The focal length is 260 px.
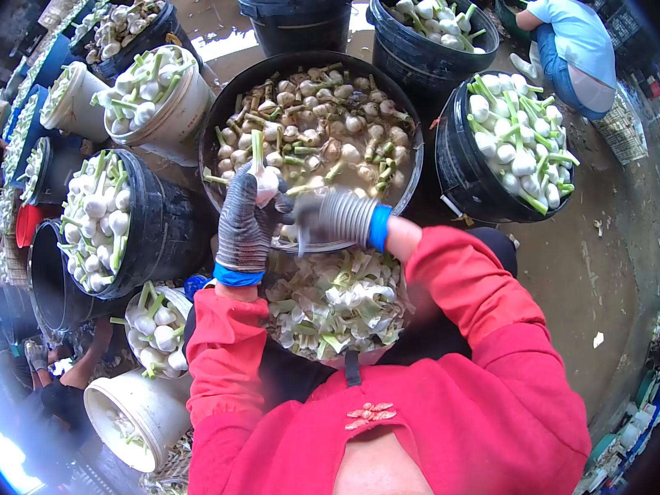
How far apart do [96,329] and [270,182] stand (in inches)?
49.24

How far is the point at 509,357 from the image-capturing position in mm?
177

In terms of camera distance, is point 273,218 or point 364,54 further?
point 364,54

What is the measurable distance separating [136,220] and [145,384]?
1.752 ft

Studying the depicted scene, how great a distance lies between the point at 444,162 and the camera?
1.858 feet

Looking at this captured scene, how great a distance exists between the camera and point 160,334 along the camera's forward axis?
49.2 cm

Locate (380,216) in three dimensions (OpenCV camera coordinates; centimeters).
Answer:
(6.3, -3.8, 31.2)

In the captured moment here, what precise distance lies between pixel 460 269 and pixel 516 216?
1.230 feet

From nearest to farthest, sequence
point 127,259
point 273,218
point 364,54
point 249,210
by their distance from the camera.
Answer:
point 249,210
point 273,218
point 127,259
point 364,54

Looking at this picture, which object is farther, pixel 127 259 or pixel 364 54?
pixel 364 54

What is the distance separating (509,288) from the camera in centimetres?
24.4

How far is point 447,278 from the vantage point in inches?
11.44

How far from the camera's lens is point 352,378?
36.5 cm

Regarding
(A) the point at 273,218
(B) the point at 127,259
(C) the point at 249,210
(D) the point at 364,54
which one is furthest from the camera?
(D) the point at 364,54

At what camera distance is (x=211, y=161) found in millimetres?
637

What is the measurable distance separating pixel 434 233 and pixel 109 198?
630 mm

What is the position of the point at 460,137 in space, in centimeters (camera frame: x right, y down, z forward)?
(26.7, -22.0, 42.9)

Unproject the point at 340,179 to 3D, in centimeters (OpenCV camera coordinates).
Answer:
(2.9, -17.7, 64.6)

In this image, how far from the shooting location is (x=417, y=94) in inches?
25.51

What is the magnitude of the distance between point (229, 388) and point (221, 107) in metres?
0.719

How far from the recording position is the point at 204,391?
10.13 inches

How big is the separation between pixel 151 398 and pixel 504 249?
0.907 metres
